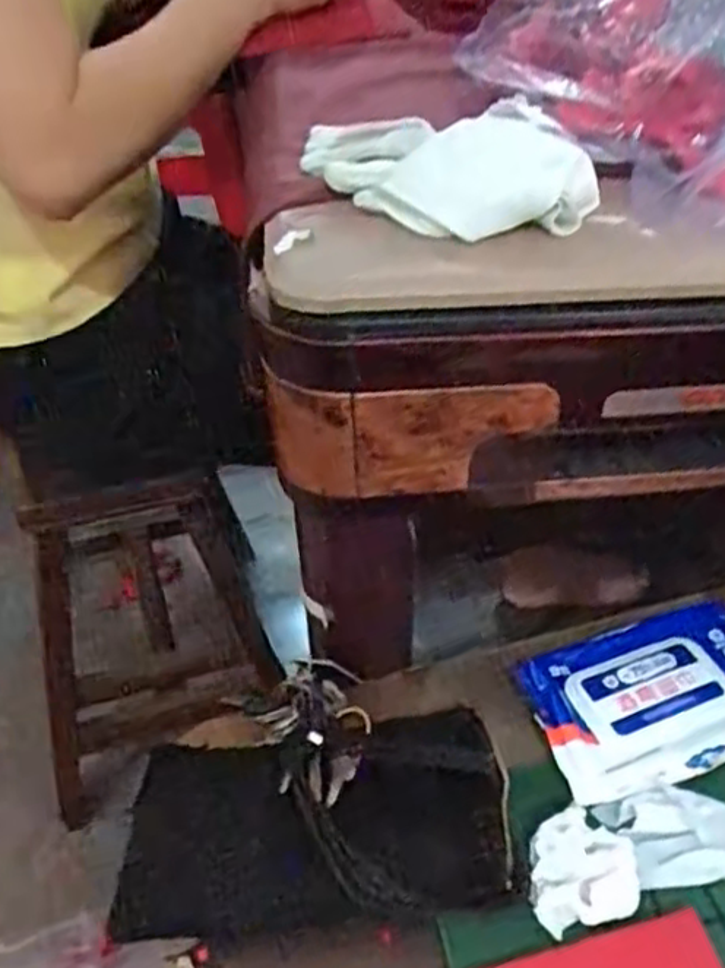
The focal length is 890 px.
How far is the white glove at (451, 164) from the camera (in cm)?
45.4
